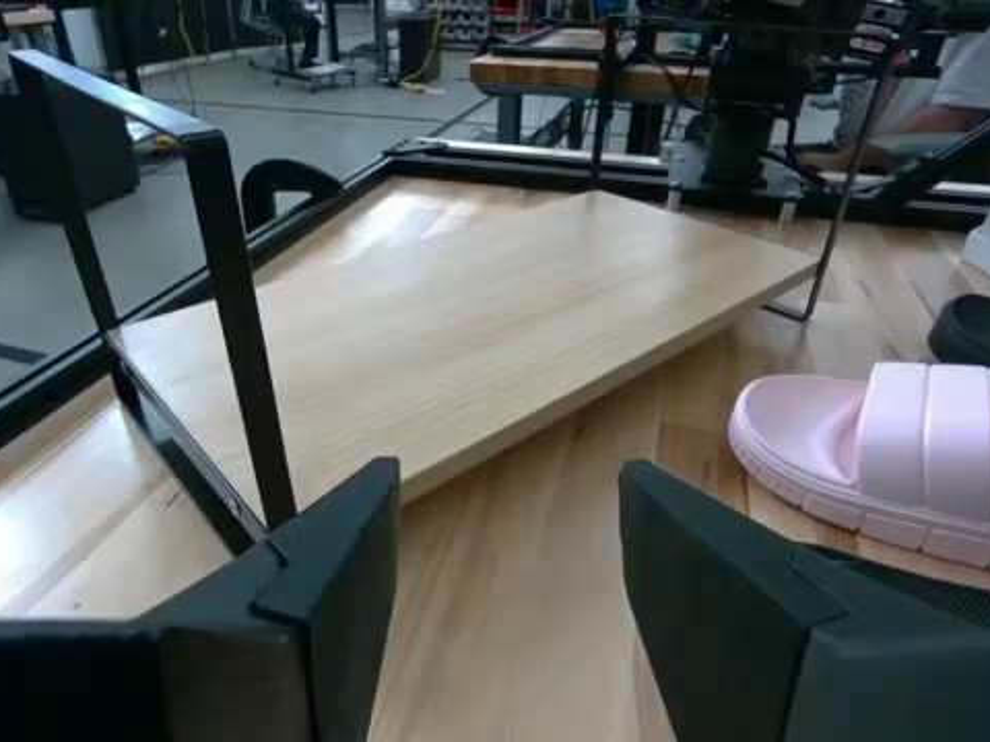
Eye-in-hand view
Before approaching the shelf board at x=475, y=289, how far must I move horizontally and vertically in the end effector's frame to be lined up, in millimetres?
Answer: left: 1 millimetre and down: 34 millimetres
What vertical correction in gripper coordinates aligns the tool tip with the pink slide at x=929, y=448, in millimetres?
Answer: down: 64 millimetres
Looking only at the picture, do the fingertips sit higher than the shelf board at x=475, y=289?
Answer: no
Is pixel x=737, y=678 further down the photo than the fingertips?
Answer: yes
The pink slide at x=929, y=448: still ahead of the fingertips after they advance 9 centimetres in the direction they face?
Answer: yes
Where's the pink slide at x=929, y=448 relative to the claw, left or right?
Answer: right
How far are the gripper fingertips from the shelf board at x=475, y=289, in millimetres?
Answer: roughly 309 millimetres
